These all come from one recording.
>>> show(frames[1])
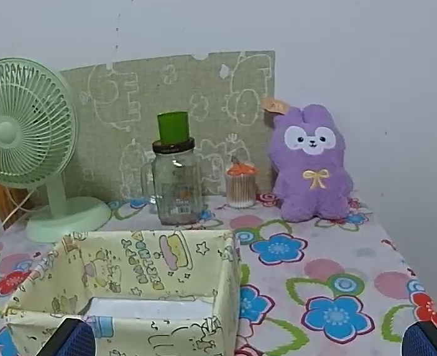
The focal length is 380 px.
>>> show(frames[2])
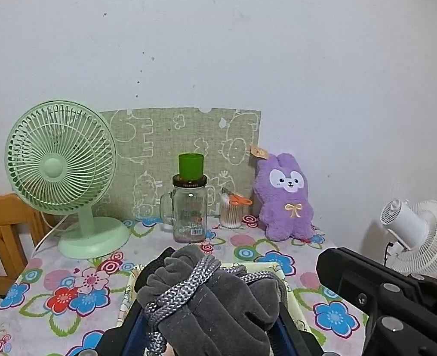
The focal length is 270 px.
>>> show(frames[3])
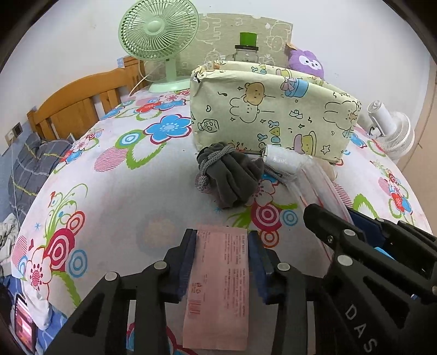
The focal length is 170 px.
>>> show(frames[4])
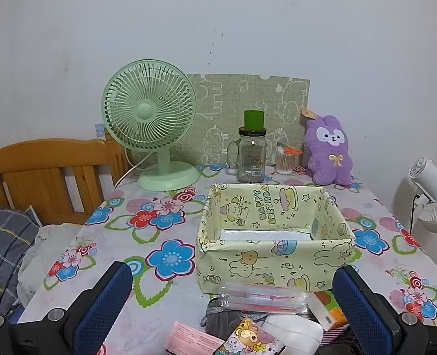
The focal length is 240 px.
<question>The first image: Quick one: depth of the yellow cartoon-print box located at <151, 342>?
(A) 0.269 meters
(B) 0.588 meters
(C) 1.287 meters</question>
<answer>(A) 0.269 meters</answer>
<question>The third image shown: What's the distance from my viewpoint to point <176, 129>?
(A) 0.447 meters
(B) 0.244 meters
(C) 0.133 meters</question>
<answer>(B) 0.244 meters</answer>
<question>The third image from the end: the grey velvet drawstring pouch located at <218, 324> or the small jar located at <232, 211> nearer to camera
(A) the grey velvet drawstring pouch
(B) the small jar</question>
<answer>(A) the grey velvet drawstring pouch</answer>
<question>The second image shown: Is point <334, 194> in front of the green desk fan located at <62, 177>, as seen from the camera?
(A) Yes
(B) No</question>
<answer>(B) No</answer>
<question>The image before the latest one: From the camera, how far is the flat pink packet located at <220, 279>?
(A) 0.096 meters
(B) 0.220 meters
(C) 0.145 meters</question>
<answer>(A) 0.096 meters</answer>
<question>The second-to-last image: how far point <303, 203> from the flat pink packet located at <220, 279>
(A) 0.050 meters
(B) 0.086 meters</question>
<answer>(B) 0.086 meters</answer>
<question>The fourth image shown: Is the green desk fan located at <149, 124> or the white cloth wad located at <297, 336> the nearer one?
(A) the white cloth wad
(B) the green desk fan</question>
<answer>(A) the white cloth wad</answer>
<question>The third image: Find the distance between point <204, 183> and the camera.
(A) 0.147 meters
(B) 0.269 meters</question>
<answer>(A) 0.147 meters</answer>
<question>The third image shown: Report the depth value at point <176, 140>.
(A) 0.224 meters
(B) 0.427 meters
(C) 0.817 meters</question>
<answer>(A) 0.224 meters</answer>
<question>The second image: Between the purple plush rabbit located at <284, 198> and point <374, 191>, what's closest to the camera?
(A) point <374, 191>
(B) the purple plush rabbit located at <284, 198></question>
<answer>(B) the purple plush rabbit located at <284, 198></answer>
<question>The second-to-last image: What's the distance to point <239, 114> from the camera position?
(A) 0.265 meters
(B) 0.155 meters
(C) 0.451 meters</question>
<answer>(B) 0.155 meters</answer>
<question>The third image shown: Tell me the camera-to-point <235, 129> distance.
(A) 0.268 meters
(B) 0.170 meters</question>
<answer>(B) 0.170 meters</answer>
